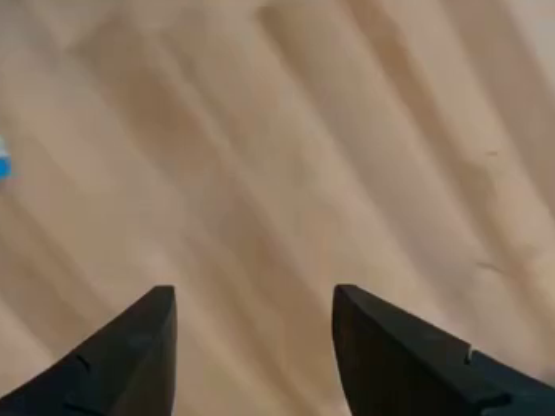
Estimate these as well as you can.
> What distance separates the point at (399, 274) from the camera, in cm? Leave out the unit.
34.2
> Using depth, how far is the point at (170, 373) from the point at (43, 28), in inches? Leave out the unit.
9.4
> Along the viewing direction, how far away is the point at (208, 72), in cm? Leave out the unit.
28.7
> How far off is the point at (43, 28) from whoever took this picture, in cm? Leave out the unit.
26.6
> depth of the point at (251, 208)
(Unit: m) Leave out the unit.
0.314
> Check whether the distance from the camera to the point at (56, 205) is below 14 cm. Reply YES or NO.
NO
